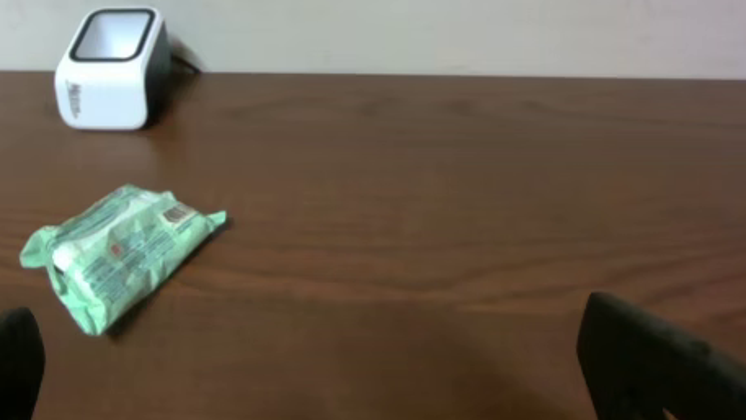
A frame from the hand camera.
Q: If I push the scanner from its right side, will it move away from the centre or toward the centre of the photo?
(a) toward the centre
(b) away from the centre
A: (b) away from the centre
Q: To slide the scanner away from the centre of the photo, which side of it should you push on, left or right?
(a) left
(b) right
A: (b) right
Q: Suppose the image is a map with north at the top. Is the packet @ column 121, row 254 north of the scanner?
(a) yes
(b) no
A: (b) no
